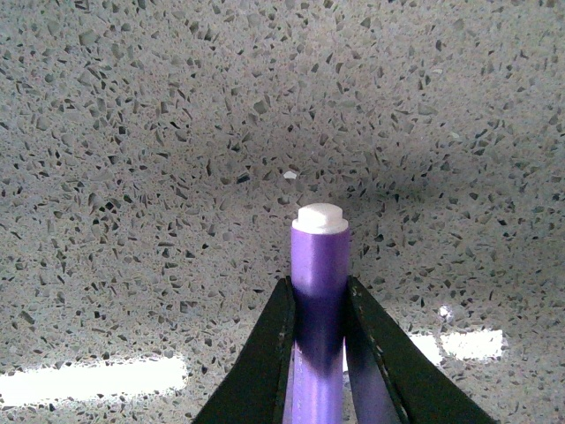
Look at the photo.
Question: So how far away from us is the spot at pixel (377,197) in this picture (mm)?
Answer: ~106 mm

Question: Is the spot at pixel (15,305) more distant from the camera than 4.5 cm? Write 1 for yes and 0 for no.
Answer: 1

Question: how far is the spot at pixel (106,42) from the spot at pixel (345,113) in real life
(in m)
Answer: ~0.070 m

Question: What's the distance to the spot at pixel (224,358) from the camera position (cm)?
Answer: ~11.3 cm

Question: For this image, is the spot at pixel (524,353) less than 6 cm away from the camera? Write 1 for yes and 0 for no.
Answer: 0

